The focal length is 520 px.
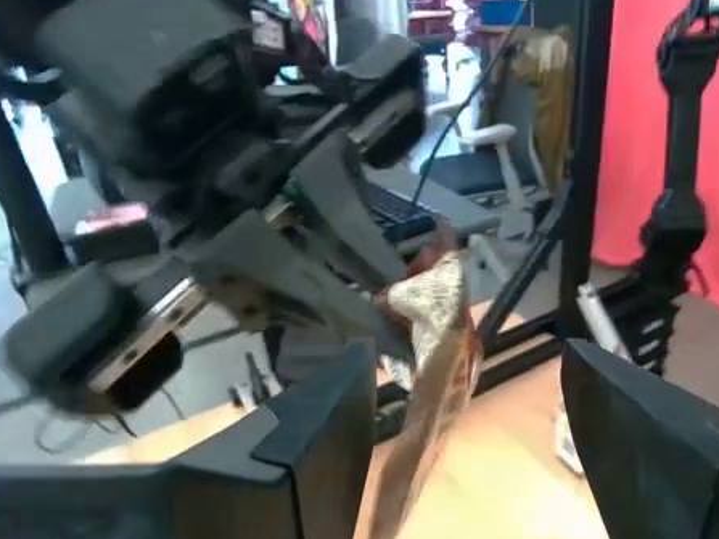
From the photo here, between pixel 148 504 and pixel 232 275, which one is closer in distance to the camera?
pixel 148 504

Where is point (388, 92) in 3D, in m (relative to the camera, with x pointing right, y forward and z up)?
(0.013, 0.224, 0.076)

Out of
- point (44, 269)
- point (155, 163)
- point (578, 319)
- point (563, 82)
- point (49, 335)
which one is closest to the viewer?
point (49, 335)

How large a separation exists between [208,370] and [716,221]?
81.10 inches

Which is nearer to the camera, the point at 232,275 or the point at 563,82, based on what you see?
the point at 232,275

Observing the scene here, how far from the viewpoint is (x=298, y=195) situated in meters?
0.198

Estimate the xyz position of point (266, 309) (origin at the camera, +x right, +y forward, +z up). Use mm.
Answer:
(-34, 202, -15)

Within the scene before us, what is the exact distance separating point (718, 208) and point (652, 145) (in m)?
0.364

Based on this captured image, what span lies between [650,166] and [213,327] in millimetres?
1945

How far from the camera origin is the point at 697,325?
1976mm

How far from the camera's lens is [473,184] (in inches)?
85.43

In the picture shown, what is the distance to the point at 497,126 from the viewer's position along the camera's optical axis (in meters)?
2.149

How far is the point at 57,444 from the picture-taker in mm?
1819

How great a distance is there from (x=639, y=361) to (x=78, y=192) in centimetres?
96.2

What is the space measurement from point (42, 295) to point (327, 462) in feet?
2.655

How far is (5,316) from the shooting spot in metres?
2.630

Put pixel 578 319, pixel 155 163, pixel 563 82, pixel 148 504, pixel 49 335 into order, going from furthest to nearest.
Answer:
1. pixel 563 82
2. pixel 578 319
3. pixel 155 163
4. pixel 49 335
5. pixel 148 504

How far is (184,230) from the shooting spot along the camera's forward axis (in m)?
0.195

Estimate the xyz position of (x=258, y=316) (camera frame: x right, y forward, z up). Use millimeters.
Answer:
(-38, 206, -18)

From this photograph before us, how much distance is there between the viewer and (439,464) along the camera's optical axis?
0.582m

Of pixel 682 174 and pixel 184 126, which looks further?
pixel 682 174

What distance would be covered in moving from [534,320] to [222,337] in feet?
5.300

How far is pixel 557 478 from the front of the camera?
0.541 meters
